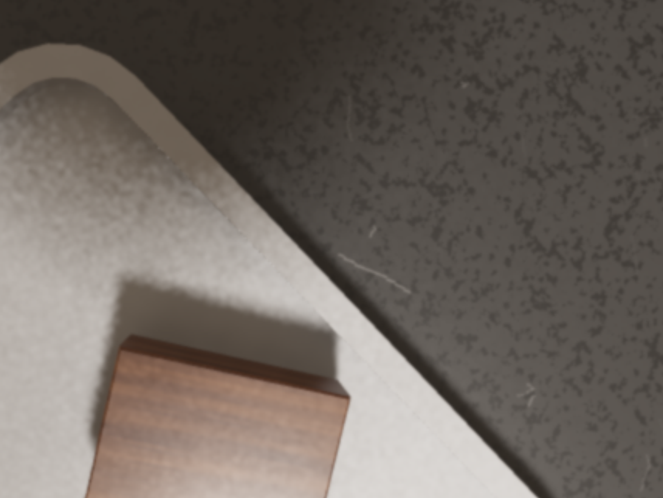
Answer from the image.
In terms of distance from the camera, does the block at (217, 442) exceed the point at (604, 245)?
Options: Yes | No
No

I'm trying to figure out if the point at (278, 394) or the point at (618, 101) is closer to the camera. Which?
Options: the point at (618, 101) | the point at (278, 394)
the point at (278, 394)

Could you estimate how far the point at (521, 452) is from the camera?
Options: 20.2 centimetres | 32.9 centimetres
20.2 centimetres

Can you estimate how far the block at (217, 442) is from the point at (417, 466)?
Options: 2.2 centimetres | 9.6 centimetres | 3.6 centimetres | 5.9 centimetres
5.9 centimetres

How far off is the point at (202, 27) from whoever took this picture?
Options: 9.6 centimetres | 18.8 centimetres
18.8 centimetres

